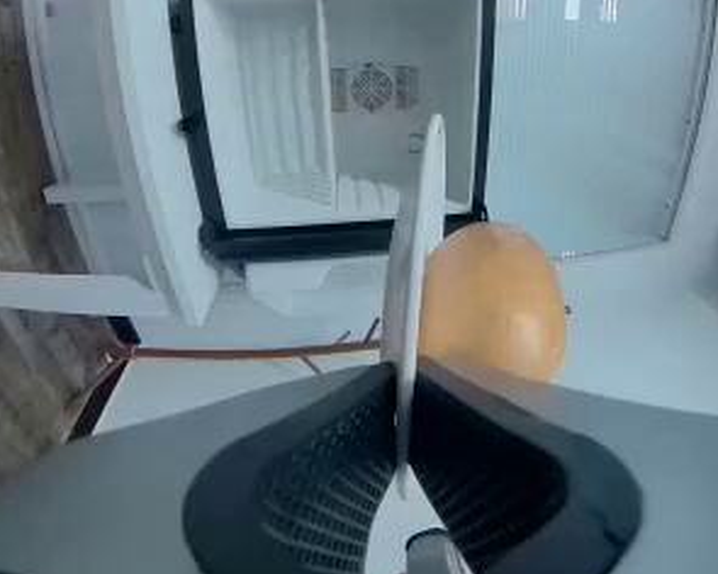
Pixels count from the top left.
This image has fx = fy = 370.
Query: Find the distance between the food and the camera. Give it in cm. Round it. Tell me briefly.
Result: Roughly 12 centimeters.
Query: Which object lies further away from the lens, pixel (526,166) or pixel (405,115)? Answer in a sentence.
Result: The more distant is pixel (526,166).
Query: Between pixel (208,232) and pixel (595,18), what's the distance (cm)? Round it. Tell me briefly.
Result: Just about 119 centimeters.
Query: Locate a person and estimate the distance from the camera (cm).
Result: I can't tell, because I don't see any person.
